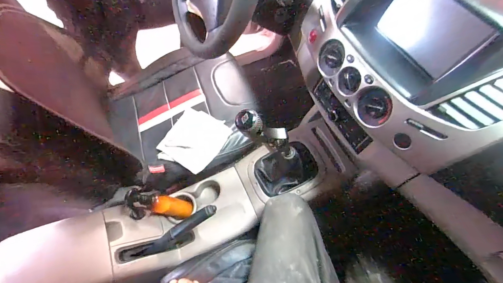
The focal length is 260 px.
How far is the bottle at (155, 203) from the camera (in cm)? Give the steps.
Opposite edges: (124, 197), (192, 213)
Real size: about 19.1 cm
Size in the image = sqrt((192 - 124)^2 + (213 - 197)^2) = 70 px
Depth = focal length * real size / size in the image = 260 * 19.1 / 70 = 70.9 cm
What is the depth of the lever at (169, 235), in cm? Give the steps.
Opposite edges: (138, 256), (215, 206)
Real size: about 22.2 cm
Size in the image = sqrt((215 - 138)^2 + (256 - 206)^2) = 92 px
Depth = focal length * real size / size in the image = 260 * 22.2 / 92 = 62.7 cm
